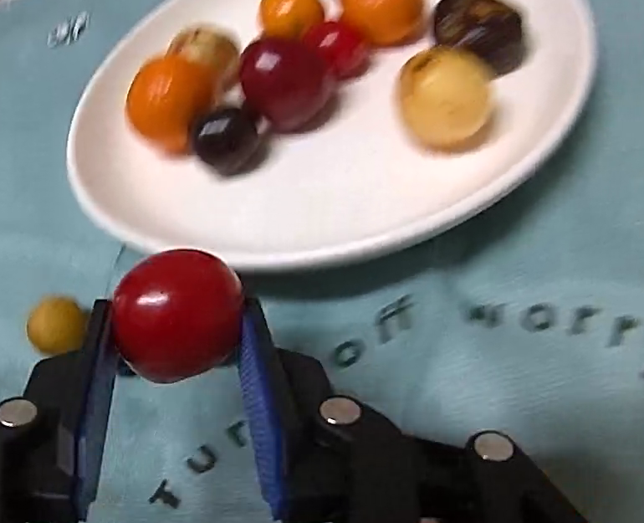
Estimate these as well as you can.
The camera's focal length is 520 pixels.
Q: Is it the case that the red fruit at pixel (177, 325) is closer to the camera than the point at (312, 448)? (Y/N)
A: N
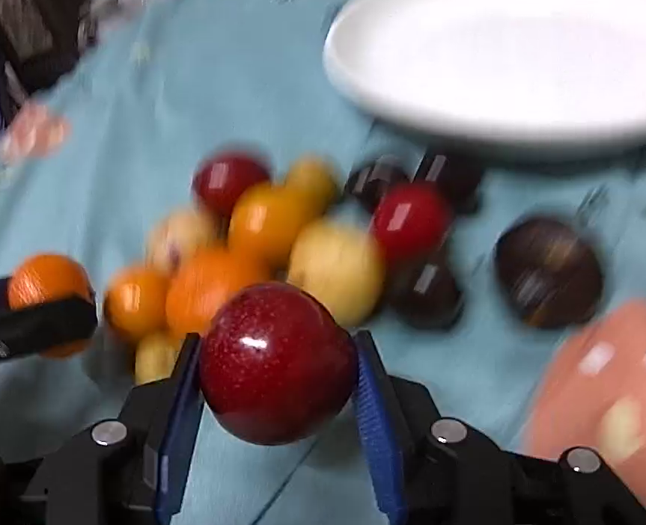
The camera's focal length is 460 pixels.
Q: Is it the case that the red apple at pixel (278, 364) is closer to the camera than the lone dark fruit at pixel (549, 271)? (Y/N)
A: Y
